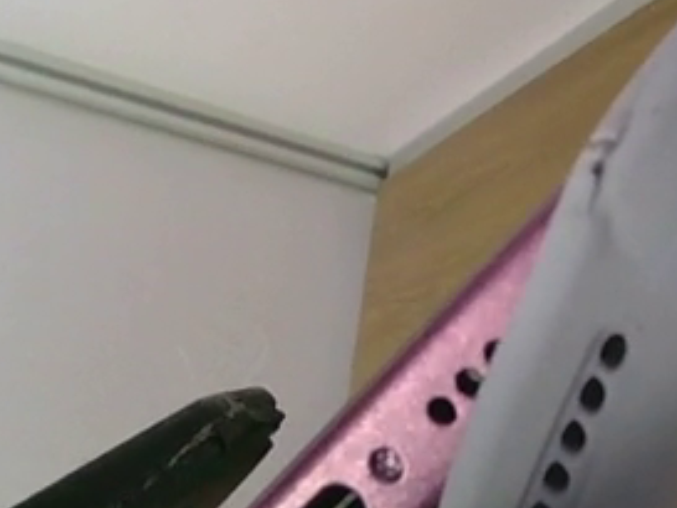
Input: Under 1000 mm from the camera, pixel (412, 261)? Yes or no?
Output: yes
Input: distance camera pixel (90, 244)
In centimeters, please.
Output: Pixel (90, 244) sits about 84.5 cm away.
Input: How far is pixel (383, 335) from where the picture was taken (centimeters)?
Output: Looks like 79.7 cm.
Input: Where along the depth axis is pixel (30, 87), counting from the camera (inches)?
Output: It's about 33.3 in away.
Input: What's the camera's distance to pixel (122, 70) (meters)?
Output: Pixel (122, 70) sits about 0.841 m away.
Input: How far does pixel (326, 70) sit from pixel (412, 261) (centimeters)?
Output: Roughly 16.5 cm.
